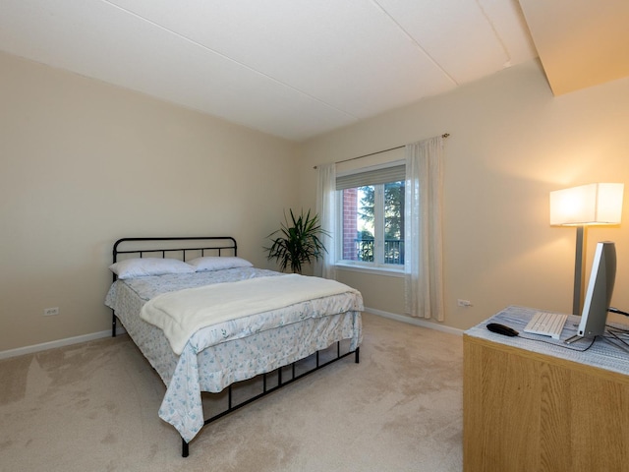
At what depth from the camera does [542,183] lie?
105 inches

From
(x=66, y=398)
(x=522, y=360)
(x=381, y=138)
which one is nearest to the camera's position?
(x=522, y=360)

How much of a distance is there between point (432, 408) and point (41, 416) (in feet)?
8.19

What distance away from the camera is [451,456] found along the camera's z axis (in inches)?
59.1

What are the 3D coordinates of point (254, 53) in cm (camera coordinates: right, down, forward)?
(-53, -160, 251)

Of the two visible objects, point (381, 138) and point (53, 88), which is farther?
point (381, 138)

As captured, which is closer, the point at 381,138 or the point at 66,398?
the point at 66,398

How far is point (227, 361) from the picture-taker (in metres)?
1.66

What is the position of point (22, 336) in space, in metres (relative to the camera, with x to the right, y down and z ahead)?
(-2.74, 0.95, 2.69)

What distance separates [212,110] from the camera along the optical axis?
3.72 meters

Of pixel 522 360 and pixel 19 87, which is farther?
pixel 19 87

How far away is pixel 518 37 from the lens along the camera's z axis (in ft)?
7.66

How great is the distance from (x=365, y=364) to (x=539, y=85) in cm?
299

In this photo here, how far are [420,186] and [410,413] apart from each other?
2419mm

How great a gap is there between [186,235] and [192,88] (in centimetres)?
173

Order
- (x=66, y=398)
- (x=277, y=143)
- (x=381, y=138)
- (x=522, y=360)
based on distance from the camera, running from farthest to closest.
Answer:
1. (x=277, y=143)
2. (x=381, y=138)
3. (x=66, y=398)
4. (x=522, y=360)

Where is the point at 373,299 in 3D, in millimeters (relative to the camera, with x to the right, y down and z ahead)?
(833, 888, 4020)

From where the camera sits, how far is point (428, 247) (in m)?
3.36

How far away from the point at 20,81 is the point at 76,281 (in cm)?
194

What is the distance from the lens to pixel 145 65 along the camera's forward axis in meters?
2.71

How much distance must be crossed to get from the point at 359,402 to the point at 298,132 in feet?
12.4

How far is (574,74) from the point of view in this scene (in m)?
2.20

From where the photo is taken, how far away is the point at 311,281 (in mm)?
2518
